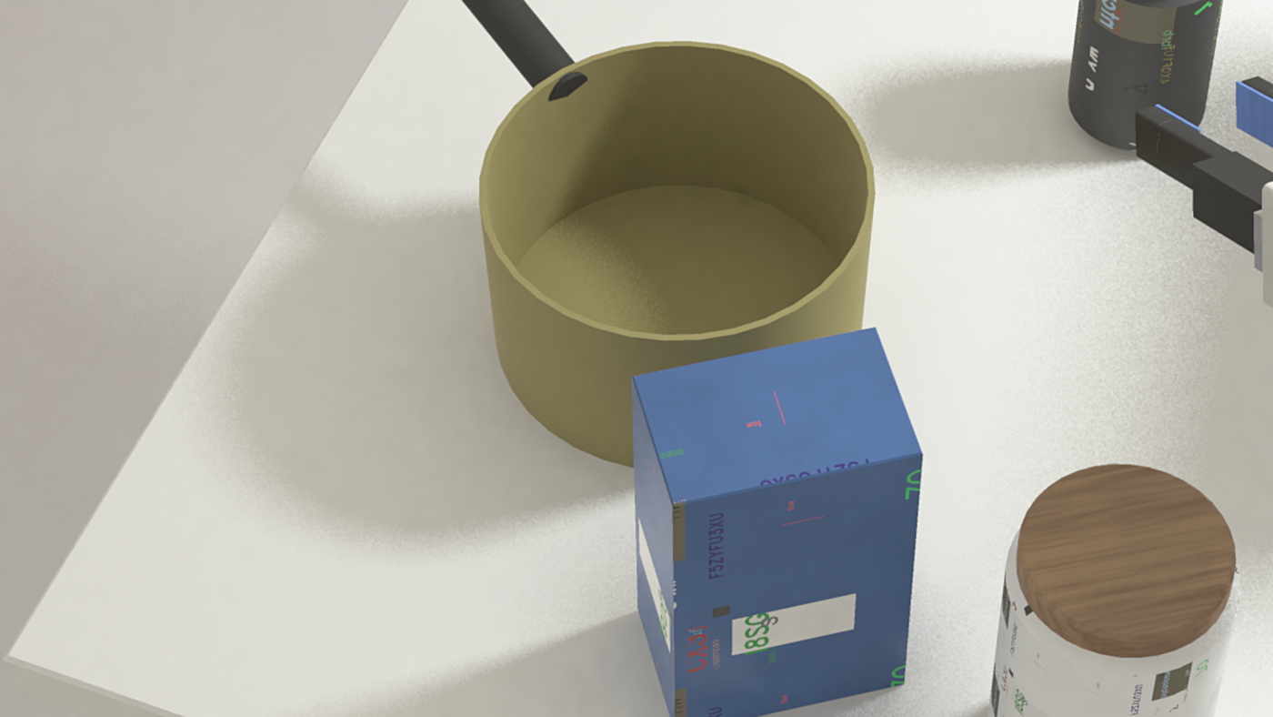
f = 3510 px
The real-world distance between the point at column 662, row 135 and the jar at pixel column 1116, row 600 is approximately 0.4 m.
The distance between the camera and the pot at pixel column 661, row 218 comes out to 1.6 m.
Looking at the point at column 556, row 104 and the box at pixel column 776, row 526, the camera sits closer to the box at pixel column 776, row 526.
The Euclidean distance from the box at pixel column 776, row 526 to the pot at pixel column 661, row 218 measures 0.3 m.
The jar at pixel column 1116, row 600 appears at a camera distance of 1.3 m.
